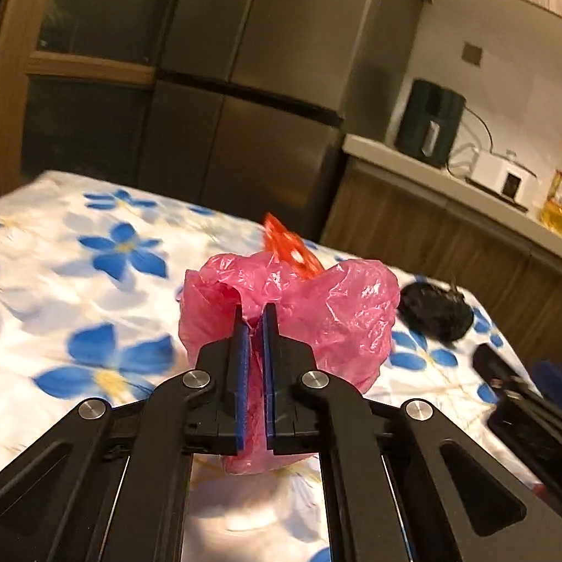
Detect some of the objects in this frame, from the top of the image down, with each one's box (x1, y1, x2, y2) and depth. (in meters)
1. black air fryer: [395, 79, 465, 168], 1.014 m
2. red plastic bag: [264, 213, 324, 279], 0.308 m

